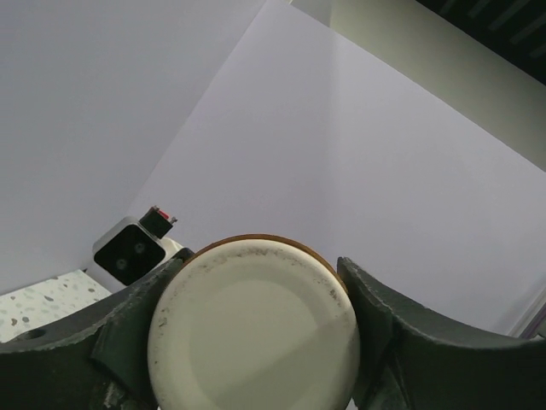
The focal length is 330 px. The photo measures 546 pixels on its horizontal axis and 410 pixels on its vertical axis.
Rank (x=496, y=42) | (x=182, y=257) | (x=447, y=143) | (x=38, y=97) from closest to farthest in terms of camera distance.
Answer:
(x=182, y=257)
(x=38, y=97)
(x=447, y=143)
(x=496, y=42)

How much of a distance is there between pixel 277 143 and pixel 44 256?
1.989 feet

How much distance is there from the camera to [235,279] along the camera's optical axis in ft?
0.33

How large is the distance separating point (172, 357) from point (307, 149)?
0.81 metres

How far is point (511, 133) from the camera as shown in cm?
212.7

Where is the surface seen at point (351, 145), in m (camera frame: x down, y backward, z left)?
(-0.161, -0.863, -0.190)

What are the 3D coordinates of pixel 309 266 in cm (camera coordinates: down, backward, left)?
(1.8, -10.2, -0.9)

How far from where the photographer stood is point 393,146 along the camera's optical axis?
85.1 cm

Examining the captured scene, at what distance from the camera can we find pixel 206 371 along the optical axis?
0.307 feet

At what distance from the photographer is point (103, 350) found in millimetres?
79

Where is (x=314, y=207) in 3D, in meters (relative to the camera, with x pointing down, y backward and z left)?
(-0.001, -0.884, -0.095)

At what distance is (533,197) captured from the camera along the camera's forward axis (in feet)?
2.70

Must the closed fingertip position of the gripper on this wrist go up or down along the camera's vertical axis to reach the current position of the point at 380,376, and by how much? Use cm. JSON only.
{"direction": "down", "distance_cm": 2.0}

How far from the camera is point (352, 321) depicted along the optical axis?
0.330 ft

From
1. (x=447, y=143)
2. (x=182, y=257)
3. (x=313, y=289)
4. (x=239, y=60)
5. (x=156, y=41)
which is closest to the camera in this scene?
(x=313, y=289)

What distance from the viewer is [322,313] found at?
9.8 centimetres

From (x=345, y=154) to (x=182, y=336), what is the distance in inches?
32.14

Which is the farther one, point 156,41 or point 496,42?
point 496,42

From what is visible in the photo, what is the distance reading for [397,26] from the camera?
217.0cm

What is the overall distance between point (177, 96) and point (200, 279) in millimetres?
797

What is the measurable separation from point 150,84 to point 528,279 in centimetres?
101.2

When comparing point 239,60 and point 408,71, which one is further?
point 408,71

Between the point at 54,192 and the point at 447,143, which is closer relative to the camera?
the point at 54,192

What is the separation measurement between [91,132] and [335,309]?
65.7cm

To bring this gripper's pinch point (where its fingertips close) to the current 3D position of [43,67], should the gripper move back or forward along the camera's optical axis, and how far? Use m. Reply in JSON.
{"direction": "forward", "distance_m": 0.303}

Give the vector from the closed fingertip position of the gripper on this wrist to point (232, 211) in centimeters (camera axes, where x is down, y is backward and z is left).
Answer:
(-1.4, -76.4, 11.8)

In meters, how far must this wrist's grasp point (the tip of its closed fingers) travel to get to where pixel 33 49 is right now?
0.47
